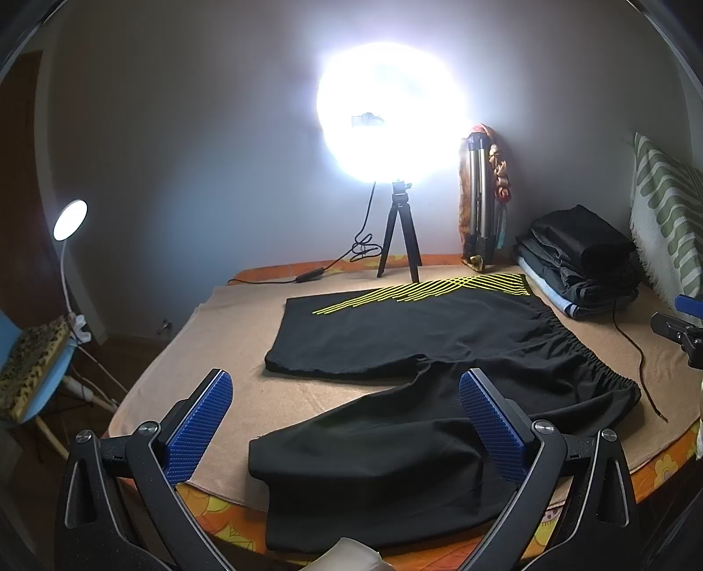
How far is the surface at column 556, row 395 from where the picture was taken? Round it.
I'd say 23 centimetres.

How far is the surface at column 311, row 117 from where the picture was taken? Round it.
I'd say 52 centimetres.

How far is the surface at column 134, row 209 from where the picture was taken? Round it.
I'd say 70 centimetres.

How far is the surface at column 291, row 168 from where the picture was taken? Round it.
I'd say 59 centimetres.

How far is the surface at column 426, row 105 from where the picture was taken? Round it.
I'd say 45 centimetres.

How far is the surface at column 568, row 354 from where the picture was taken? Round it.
I'd say 26 centimetres.

